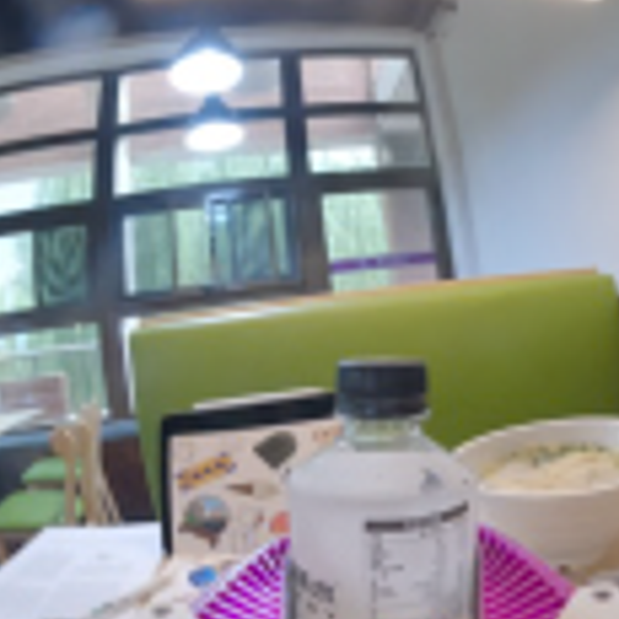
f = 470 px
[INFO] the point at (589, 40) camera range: 138 cm.
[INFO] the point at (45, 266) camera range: 273 cm.
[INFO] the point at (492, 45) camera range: 219 cm.
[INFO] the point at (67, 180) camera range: 279 cm.
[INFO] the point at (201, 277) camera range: 293 cm.
